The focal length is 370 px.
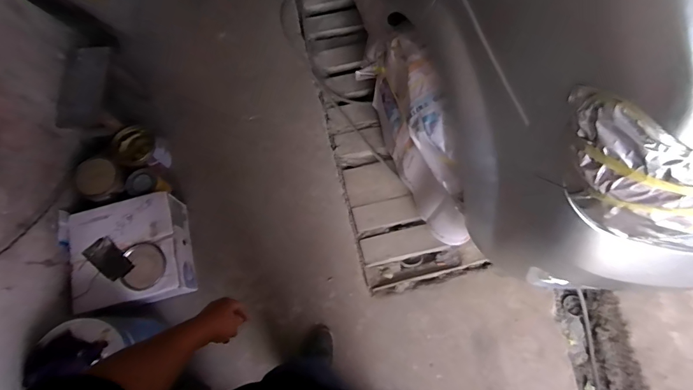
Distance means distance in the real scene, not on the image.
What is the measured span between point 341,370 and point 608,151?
107.7 centimetres

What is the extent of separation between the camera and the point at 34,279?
1064 mm

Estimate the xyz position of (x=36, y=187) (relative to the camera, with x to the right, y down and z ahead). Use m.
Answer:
(-0.936, -0.024, 1.132)

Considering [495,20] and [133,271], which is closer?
[495,20]

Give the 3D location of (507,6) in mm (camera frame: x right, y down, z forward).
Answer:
(261, -307, 609)

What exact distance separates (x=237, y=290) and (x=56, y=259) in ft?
1.82

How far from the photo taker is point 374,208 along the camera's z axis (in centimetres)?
142.6

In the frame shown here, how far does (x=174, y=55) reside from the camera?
1409mm

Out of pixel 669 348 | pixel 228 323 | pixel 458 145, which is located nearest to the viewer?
pixel 228 323

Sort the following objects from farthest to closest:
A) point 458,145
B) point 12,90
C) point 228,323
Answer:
point 12,90
point 458,145
point 228,323

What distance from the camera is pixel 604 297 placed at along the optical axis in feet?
4.58

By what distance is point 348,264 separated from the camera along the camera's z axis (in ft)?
4.48

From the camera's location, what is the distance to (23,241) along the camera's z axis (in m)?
1.02

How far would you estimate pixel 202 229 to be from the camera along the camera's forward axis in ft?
4.56

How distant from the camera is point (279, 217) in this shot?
143.4cm

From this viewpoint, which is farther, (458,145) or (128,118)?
(128,118)

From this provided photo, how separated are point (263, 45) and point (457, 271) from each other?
1148mm

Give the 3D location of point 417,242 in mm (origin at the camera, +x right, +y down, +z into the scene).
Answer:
(261, 175, 1379)

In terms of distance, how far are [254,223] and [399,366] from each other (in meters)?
0.73

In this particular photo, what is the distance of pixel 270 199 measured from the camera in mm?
1457

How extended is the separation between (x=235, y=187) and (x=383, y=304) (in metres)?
0.71

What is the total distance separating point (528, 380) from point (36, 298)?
5.072 ft

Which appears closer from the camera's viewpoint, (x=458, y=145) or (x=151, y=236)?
(x=458, y=145)
